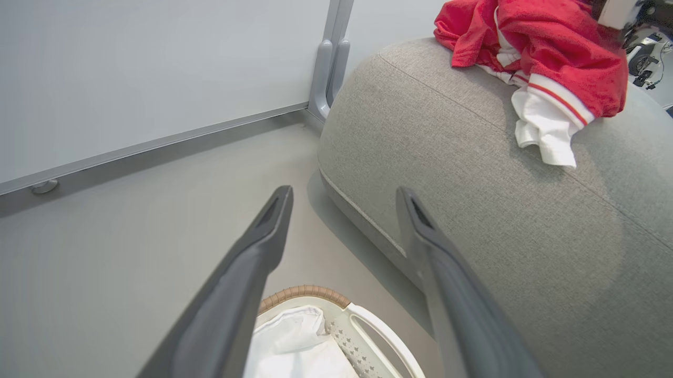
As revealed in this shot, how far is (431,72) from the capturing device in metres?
0.315

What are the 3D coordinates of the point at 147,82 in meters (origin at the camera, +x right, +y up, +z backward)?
(-0.299, 0.155, -0.388)

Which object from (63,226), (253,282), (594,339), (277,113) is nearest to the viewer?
(253,282)

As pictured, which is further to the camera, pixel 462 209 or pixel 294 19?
pixel 294 19

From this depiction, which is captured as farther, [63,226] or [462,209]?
[63,226]

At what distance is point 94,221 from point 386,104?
1.624ft

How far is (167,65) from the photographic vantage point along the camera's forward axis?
39.6 cm

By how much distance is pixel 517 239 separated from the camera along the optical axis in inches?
10.30

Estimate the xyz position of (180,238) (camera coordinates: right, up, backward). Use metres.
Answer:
(-0.265, -0.097, -0.421)

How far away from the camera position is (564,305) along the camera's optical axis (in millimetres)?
249

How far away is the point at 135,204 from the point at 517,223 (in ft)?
1.873

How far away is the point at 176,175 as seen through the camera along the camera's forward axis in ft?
1.652

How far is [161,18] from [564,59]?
0.494m

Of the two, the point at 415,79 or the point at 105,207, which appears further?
the point at 105,207

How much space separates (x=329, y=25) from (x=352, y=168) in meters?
0.385

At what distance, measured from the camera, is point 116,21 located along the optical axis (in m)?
0.316

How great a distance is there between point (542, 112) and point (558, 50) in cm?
6.0

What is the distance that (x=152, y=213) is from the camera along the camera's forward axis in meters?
0.436

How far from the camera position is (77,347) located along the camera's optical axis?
0.290m

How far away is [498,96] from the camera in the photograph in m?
0.289

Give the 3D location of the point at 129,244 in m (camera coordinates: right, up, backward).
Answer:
(-0.331, -0.101, -0.391)

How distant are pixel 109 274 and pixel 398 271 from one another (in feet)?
1.540

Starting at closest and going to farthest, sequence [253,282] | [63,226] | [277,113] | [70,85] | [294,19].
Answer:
[253,282] < [70,85] < [63,226] < [294,19] < [277,113]
